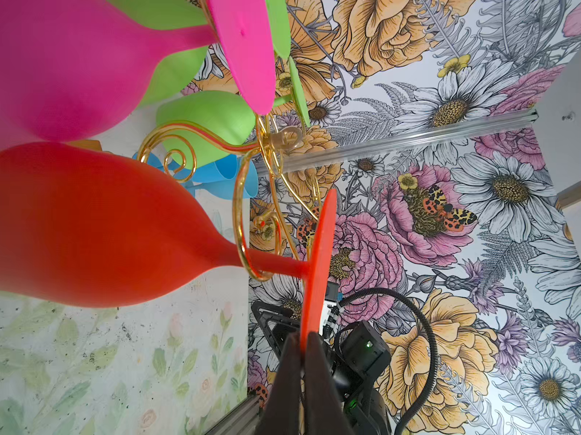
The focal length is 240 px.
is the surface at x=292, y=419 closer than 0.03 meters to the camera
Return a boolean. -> False
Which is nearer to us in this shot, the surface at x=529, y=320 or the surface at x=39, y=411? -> surface at x=39, y=411
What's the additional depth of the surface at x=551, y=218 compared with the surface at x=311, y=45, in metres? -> 0.138
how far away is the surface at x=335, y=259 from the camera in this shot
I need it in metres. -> 0.821
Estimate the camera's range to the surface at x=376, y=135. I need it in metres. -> 0.820
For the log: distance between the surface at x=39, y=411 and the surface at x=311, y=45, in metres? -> 0.685
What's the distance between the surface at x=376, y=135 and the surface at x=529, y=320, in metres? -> 0.649
